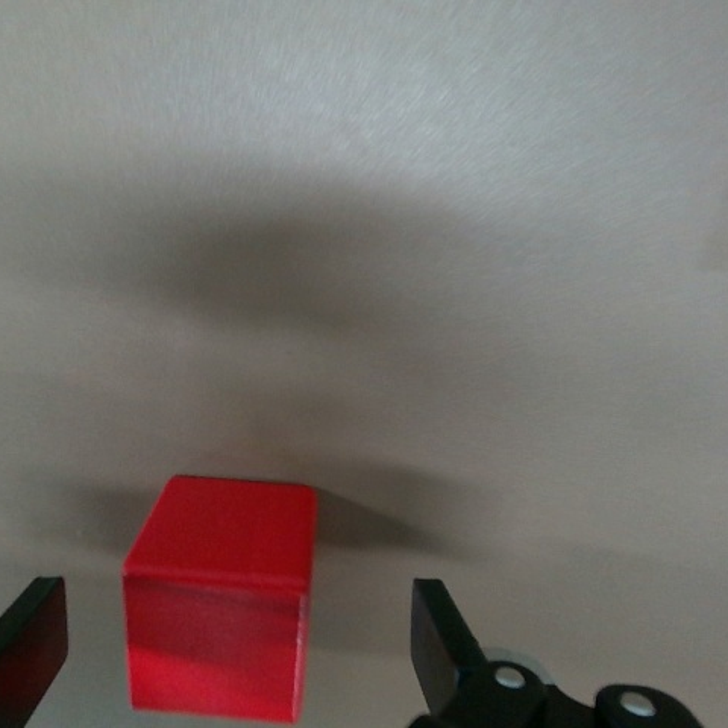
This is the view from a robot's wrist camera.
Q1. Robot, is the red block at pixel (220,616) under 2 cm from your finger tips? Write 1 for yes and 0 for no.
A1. 1

